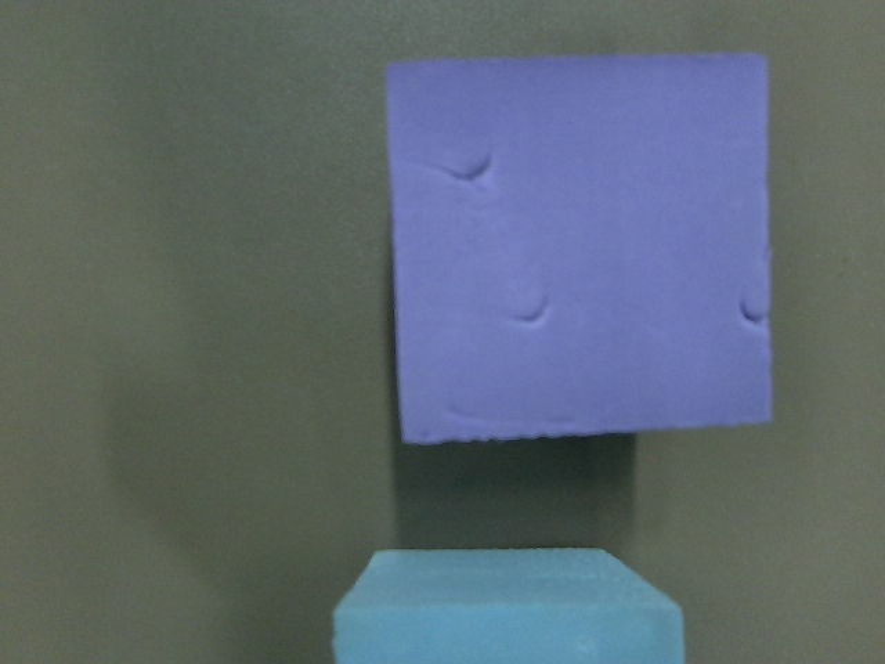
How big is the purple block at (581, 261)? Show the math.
Actual size ≈ 6.0 cm
Endpoints: (576, 58), (586, 433)
Size in the image = √((586 - 576)² + (433 - 58)²) = 375 px
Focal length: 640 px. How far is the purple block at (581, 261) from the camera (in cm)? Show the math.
Depth = focal length × actual size / size in the image = 640 × 6.0 / 375 = 10.2 cm
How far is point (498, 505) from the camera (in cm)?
16.6
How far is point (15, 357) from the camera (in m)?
0.16
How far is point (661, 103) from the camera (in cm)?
10.1
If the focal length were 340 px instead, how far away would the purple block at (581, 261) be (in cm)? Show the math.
Depth = focal length × actual size / size in the image = 340 × 6.0 / 375 = 5.4 cm
